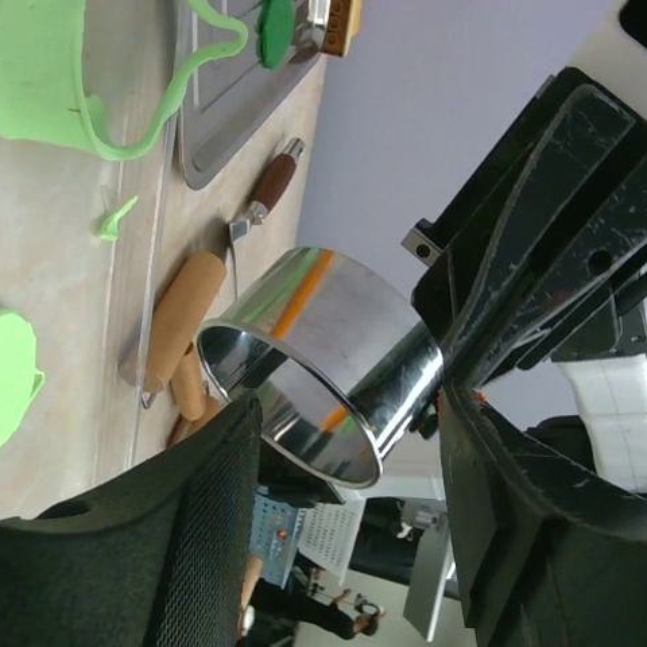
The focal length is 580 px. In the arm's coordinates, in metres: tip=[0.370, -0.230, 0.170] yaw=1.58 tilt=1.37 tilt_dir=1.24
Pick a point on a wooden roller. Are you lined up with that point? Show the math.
Wooden roller: pixel (188, 390)
Spot straight below the gripper: (358, 399)
Error right in the image ≈ 0.047 m, ignoring height (the point only appears left of the landing spot because of the viewpoint)
Error up in the image ≈ -0.293 m
Image right, in the arm's axes = (cos(yaw), sin(yaw)) = (cos(1.58), sin(1.58)) = (-0.009, 1.000)
Image up, in the arm's axes = (-sin(yaw), cos(yaw)) = (-1.000, -0.009)
Move = error right × image right + error up × image up = 0.047 × (-0.009, 1.000) + (-0.293) × (-1.000, -0.009) = (0.293, 0.050) m
Target = tip + move = (0.370, -0.230) + (0.293, 0.050) = (0.663, -0.180) m
Length of the move = √(0.293² + 0.050²) = 0.297 m
Lined up (within 0.02 m)? 0.297 ≥ 0.02, so no
